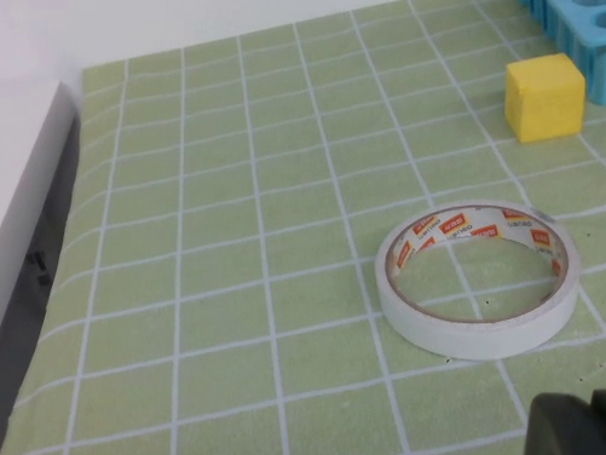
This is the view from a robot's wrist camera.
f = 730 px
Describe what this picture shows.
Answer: A roll of white tape lies on a green surface with a white grid, near a yellow block and part of a blue object, with a dark object at the bottom right corner and a pale raised edge on the left.
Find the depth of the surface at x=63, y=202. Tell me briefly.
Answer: I'd estimate 66.4 centimetres.
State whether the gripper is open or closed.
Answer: It can't be determined, because only a small dark part that may be the gripper is visible at the corner.
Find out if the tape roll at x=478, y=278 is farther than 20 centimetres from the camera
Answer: Yes.
